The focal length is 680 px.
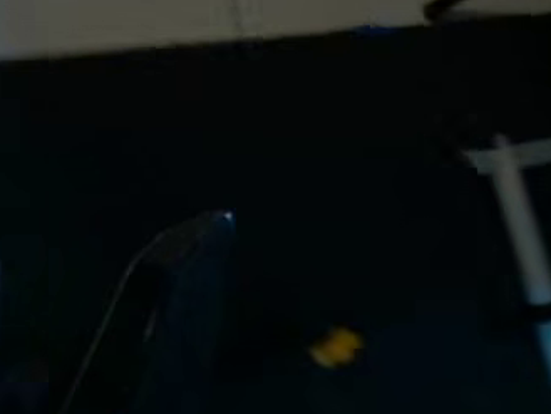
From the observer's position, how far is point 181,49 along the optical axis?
0.858 metres

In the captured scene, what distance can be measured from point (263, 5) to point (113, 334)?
0.869 meters

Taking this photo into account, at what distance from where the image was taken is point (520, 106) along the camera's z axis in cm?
86.1

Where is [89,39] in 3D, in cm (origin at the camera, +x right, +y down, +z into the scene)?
(-22.8, -20.8, 85.8)

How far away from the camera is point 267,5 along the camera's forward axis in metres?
0.902

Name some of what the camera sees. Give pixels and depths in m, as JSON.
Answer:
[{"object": "small yellow scrap", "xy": [334, 346], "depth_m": 0.723}]

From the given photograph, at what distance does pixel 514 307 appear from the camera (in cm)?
75.8

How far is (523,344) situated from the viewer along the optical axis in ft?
2.438

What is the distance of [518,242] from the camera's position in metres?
0.787

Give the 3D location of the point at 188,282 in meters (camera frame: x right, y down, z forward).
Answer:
(-0.010, 0.009, 0.087)

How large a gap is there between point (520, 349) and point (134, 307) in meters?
0.732

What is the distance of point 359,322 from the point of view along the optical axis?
0.735 meters

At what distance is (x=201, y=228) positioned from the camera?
10.2 cm
